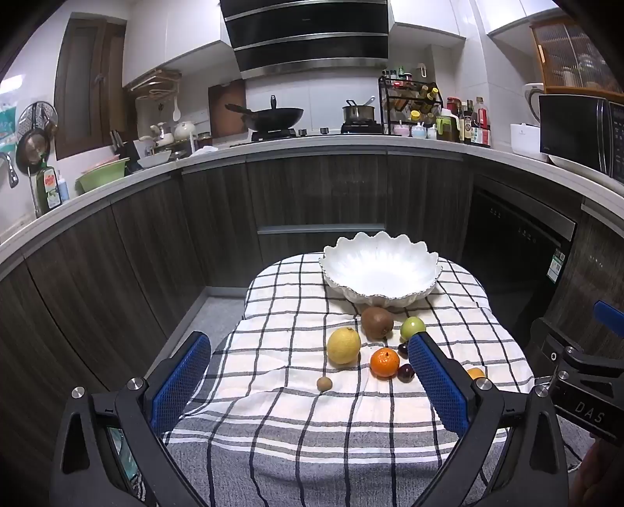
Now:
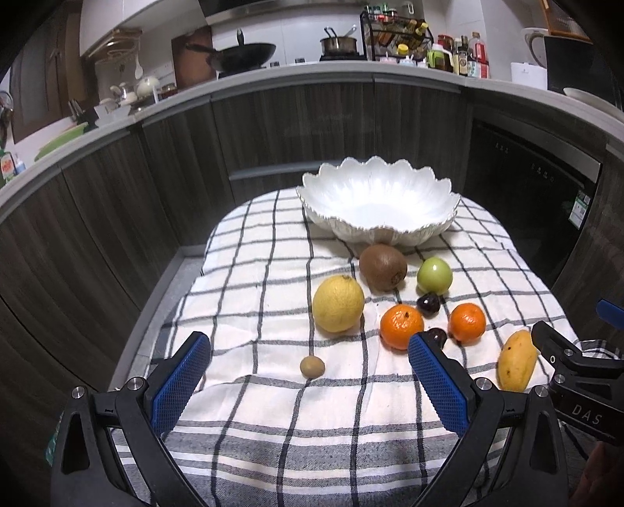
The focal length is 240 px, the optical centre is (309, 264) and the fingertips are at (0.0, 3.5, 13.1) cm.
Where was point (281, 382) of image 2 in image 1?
[303, 393]
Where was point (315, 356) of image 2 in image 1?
[326, 377]
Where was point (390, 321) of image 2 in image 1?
[376, 358]
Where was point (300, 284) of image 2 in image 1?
[319, 331]
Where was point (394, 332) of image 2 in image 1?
[378, 365]
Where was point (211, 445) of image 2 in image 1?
[253, 430]
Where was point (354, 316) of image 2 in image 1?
[354, 354]
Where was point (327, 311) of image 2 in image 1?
[336, 349]
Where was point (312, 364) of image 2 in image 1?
[324, 382]
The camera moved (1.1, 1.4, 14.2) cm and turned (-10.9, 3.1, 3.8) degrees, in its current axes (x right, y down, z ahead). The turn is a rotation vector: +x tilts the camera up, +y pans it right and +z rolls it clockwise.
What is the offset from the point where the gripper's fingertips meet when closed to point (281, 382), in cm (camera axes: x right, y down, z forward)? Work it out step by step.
Match in image 1: (303, 393)
Lens distortion: too large to triangulate
Estimated depth ≈ 21.5 cm
Right of the camera ≈ -2.7 cm
Down from the camera ≈ 11.6 cm
From the fingertips = (right, down, depth) - fingertips = (-2.7, 11.6, 21.5) - (0.0, 3.5, 13.1) = (-2.7, 8.1, 8.4) cm
Is that point where the fingertips would close? no
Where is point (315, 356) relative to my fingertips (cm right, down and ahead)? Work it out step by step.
Match in image 1: (326, 377)
Lens distortion: too large to triangulate
Estimated depth ≈ 23.7 cm
Right of the camera ≈ 0.6 cm
Down from the camera ≈ 9.5 cm
From the fingertips = (right, down, depth) - fingertips = (0.6, 9.5, 23.7) - (0.0, 3.5, 13.1) = (0.6, 6.0, 10.6) cm
Is that point where the fingertips would close? no
